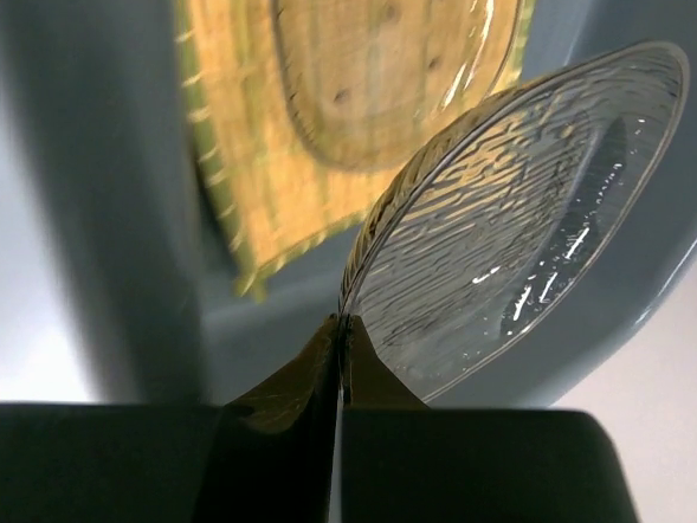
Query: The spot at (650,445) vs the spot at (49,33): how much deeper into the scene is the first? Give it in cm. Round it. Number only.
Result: 28
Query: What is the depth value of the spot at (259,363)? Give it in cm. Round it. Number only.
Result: 27
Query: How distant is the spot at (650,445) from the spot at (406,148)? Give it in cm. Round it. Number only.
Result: 39
